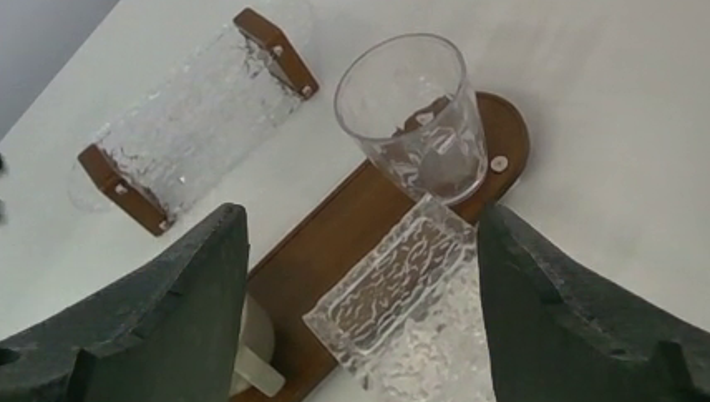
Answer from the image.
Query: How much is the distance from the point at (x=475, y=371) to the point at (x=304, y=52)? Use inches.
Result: 14.2
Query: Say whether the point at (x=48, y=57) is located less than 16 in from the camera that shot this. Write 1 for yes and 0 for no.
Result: 0
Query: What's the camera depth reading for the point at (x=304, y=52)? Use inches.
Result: 26.3
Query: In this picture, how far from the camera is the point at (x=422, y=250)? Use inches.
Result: 16.8
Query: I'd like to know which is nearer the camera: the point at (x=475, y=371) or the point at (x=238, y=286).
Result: point at (x=238, y=286)
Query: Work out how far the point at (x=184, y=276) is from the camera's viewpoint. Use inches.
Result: 4.1
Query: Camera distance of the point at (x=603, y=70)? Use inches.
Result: 20.1
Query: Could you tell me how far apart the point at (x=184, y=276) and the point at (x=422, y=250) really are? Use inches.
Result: 13.0
